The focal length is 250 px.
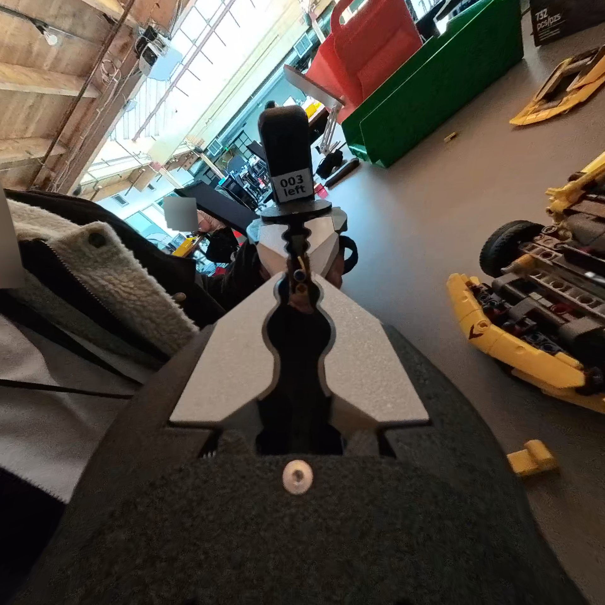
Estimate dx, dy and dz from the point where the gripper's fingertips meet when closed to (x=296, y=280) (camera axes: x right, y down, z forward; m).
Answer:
(-0.003, 0.002, 0.001)

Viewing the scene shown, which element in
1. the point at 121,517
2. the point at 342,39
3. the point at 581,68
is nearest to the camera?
the point at 121,517

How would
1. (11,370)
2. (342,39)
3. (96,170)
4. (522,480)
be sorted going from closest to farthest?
(522,480) → (11,370) → (342,39) → (96,170)

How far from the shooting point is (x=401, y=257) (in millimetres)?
301

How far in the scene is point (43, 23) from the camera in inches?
114.02

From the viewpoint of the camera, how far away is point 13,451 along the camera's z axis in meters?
0.177

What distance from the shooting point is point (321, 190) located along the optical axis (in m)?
0.720

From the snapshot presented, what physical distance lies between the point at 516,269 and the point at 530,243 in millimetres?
21

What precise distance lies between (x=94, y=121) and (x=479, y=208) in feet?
18.781

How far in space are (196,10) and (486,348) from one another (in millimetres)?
6220

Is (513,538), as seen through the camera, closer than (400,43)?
Yes

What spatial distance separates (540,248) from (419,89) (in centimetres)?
43.7

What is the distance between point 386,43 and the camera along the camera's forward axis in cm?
83.9

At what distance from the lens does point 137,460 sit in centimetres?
5.6

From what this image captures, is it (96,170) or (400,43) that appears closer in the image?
(400,43)

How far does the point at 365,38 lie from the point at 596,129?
916 mm

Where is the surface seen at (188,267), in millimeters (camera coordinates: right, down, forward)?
(-157, -49, 351)

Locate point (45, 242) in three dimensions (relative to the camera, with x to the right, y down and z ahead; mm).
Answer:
(-230, -54, 228)

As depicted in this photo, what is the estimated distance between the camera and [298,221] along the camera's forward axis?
0.241 m

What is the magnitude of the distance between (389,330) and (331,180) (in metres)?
0.705

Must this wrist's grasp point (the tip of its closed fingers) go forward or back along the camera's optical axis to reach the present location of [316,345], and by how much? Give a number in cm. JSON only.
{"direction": "forward", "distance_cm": 11.4}

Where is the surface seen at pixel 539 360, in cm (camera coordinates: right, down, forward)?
(11.1, 2.7, 11.9)

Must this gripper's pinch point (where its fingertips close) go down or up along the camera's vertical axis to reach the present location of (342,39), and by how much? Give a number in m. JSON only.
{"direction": "up", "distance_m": 0.831}

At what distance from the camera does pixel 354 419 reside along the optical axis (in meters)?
0.067

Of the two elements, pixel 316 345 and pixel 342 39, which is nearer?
pixel 316 345

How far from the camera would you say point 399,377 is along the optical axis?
0.075m

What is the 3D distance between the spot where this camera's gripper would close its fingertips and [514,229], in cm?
14.7
